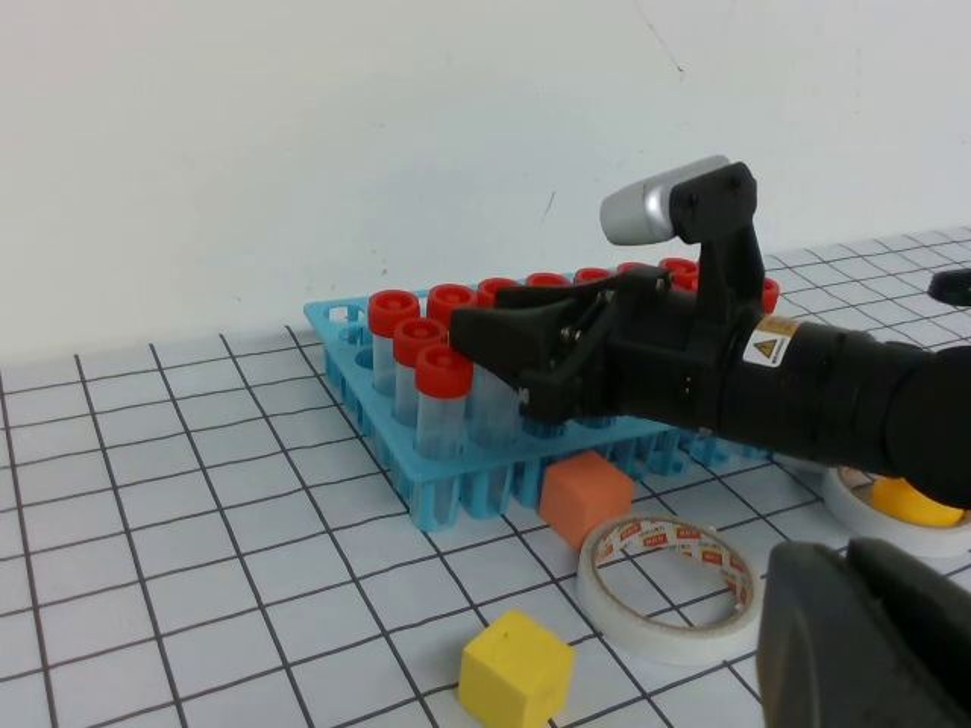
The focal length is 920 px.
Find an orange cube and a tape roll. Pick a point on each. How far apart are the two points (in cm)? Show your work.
Orange cube: at (584, 492), depth ≈ 49.1 cm
Tape roll: at (645, 637), depth ≈ 43.5 cm
Difference in the image plane ≈ 6.5 cm
Depth difference = 49.1 - 43.5 = 5.6 cm
Straight-line distance = √(difference in the image plane² + depth difference²) = √(6.5² + 5.6²) = 8.6 cm
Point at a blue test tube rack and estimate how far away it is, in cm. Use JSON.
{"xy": [483, 478], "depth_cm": 50.0}
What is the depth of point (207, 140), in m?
0.602
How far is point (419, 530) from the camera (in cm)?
50.3
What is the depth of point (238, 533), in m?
0.488
